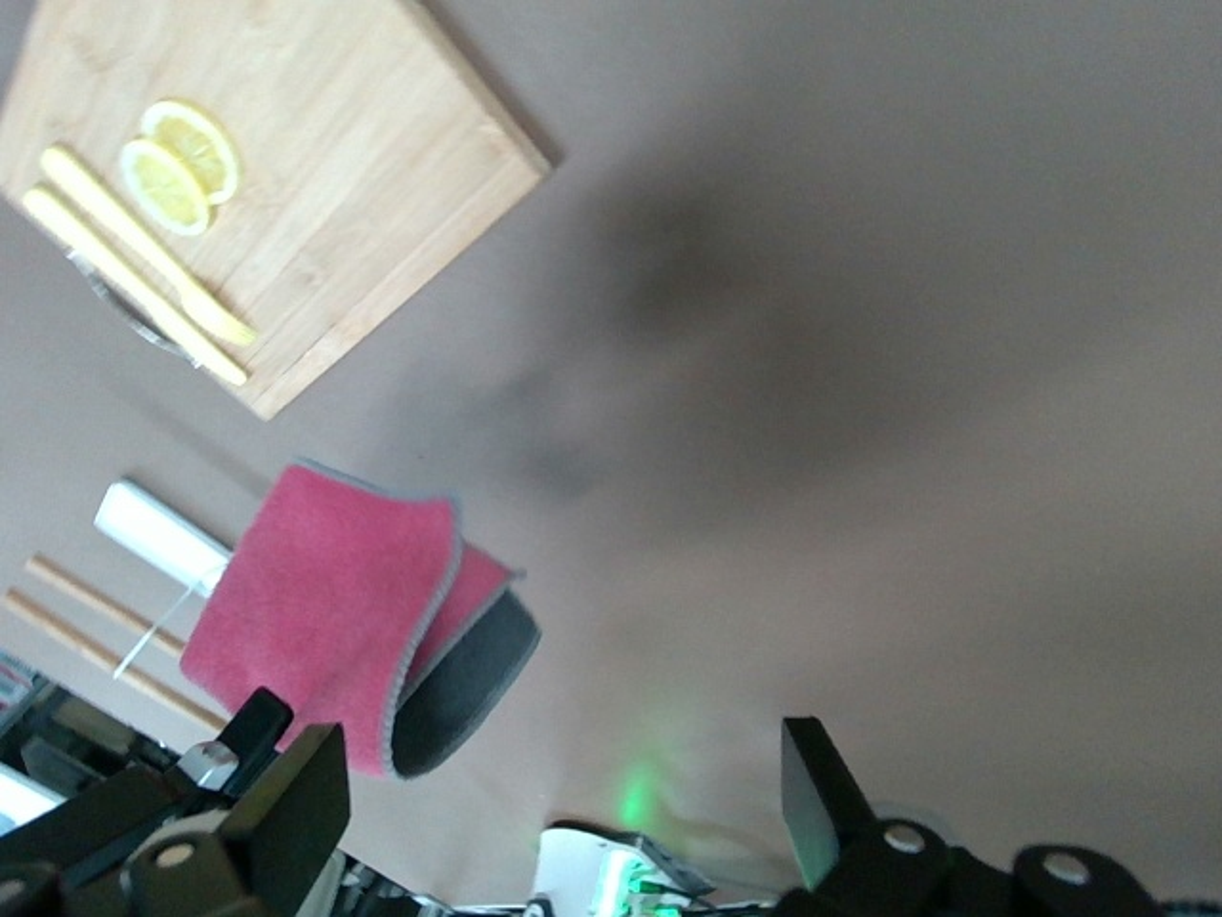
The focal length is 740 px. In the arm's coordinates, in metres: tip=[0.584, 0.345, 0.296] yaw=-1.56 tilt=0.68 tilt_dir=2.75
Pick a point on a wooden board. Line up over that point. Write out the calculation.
Wooden board: pixel (384, 157)
Spot straight below the gripper: (762, 205)
Error right in the image ≈ -0.202 m
Error up in the image ≈ 0.010 m
Image right, in the arm's axes = (cos(yaw), sin(yaw)) = (cos(-1.56), sin(-1.56)) = (0.011, -1.000)
Image up, in the arm's axes = (-sin(yaw), cos(yaw)) = (1.000, 0.011)
Move = error right · image right + error up · image up = -0.202 · (0.011, -1.000) + 0.010 · (1.000, 0.011) = (0.008, 0.202) m
New position = tip + move = (0.584, 0.345) + (0.008, 0.202) = (0.592, 0.547) m
Distance to move = √(0.008² + 0.202²) = 0.202 m
Already lined up (within 0.02 m)? 0.202 ≥ 0.02, so no
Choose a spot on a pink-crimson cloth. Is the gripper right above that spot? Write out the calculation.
Pink-crimson cloth: pixel (350, 587)
Spot straight below the gripper: (762, 205)
Error right in the image ≈ -0.148 m
Error up in the image ≈ -0.121 m
Image right, in the arm's axes = (cos(yaw), sin(yaw)) = (cos(-1.56), sin(-1.56)) = (0.011, -1.000)
Image up, in the arm's axes = (-sin(yaw), cos(yaw)) = (1.000, 0.011)
Move = error right · image right + error up · image up = -0.148 · (0.011, -1.000) + (-0.121) · (1.000, 0.011) = (-0.123, 0.147) m
New position = tip + move = (0.584, 0.345) + (-0.123, 0.147) = (0.461, 0.492) m
Distance to move = √((-0.123)² + 0.147²) = 0.192 m
Lined up (within 0.02 m)? 0.192 ≥ 0.02, so no
